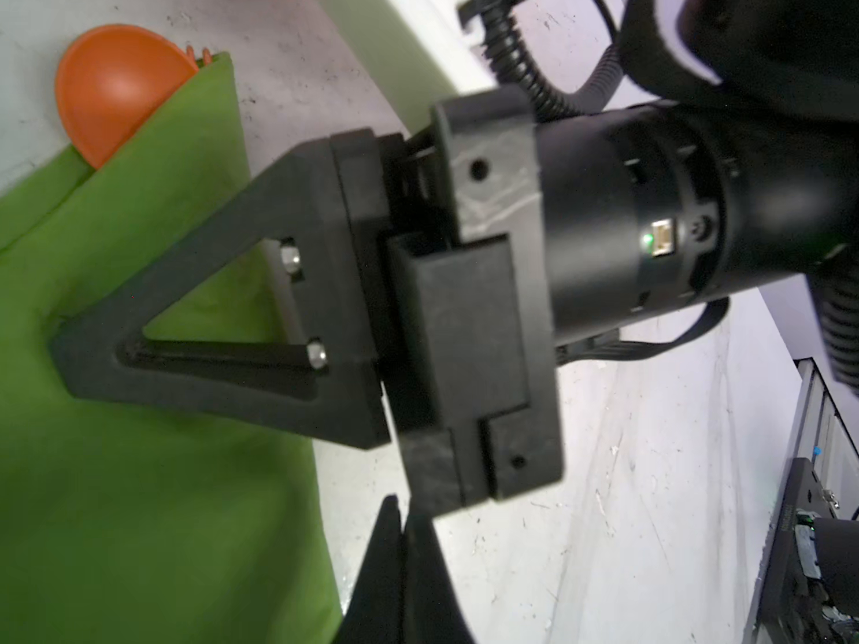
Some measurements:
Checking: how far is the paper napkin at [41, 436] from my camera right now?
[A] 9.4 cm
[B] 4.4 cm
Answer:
[A] 9.4 cm
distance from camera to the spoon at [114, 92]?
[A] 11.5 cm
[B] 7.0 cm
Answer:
[A] 11.5 cm
